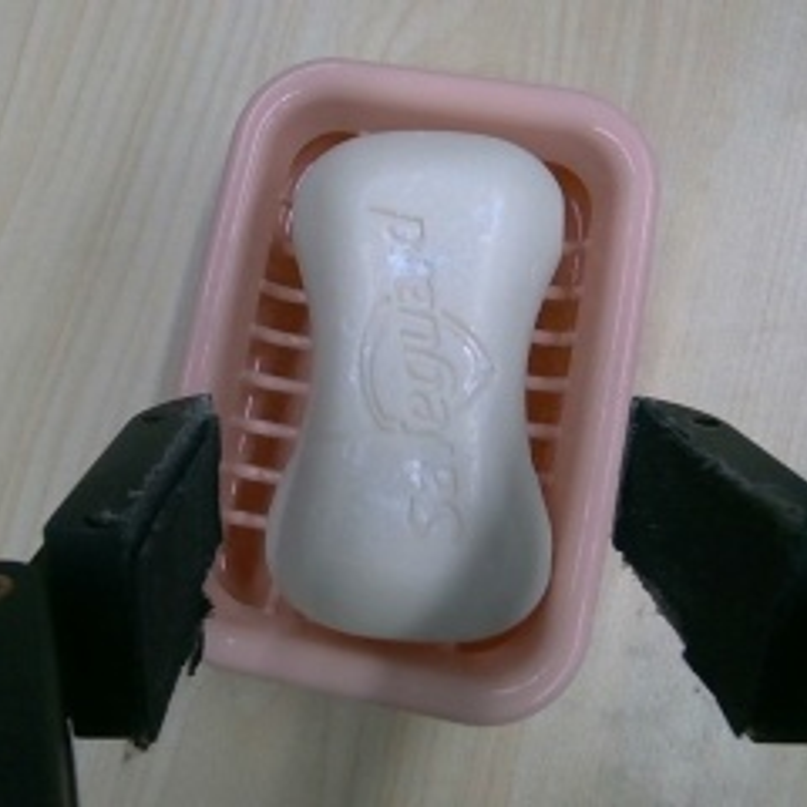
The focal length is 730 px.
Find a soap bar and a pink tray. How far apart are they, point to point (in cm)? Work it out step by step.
Soap bar: pixel (408, 526), depth ≈ 12.1 cm
Pink tray: pixel (489, 680), depth ≈ 13.2 cm
Offset across the image ≈ 3.4 cm
Depth offset = 13.2 - 12.1 = 1.1 cm
Distance = √(offset across the image² + depth offset²) = √(3.4² + 1.1²) = 3.6 cm
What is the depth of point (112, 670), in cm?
7.2
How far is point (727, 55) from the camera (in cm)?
17.2
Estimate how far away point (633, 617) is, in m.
0.161
